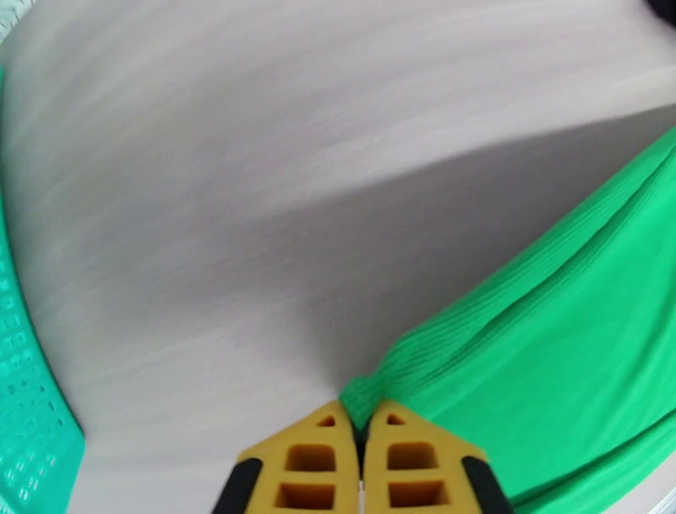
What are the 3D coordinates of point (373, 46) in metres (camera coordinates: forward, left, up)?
(0.130, -0.010, 0.085)

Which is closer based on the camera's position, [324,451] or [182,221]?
[324,451]

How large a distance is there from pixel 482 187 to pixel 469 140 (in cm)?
2.0

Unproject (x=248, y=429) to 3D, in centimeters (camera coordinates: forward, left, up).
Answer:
(14.5, 4.7, -8.3)

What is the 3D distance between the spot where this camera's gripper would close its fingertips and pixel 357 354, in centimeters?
5.3

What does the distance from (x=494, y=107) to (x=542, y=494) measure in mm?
227

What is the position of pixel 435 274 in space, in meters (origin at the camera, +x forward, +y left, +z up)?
(0.140, -0.035, -0.009)

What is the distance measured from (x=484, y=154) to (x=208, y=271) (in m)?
0.124

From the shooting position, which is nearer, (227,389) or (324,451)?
(324,451)

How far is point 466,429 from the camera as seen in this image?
0.480ft

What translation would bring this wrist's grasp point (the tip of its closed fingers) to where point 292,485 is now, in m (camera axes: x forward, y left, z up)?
(-0.033, 0.013, 0.003)

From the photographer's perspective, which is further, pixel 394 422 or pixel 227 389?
pixel 227 389

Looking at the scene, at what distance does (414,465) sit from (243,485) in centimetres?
4.1

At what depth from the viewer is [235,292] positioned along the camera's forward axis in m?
0.138

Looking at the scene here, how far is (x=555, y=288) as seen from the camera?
5.02 inches

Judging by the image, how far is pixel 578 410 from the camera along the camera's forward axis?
0.150m

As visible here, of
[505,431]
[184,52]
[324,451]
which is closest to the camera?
[324,451]

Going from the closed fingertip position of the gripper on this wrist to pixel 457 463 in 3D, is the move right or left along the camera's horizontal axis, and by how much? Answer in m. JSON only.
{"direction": "right", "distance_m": 0.019}

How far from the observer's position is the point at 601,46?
0.132 metres

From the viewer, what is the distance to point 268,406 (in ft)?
0.472

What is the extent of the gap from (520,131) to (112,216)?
18.6 centimetres

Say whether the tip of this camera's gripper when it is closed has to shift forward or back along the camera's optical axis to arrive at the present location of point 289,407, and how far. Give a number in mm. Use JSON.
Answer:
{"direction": "forward", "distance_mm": 54}

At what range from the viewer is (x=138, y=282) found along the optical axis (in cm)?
13.6

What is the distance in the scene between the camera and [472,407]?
0.474 ft

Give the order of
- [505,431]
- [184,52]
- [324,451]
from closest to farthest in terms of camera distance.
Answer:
[324,451], [184,52], [505,431]

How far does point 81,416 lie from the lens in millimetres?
142

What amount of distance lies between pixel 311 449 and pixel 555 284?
11.3 cm
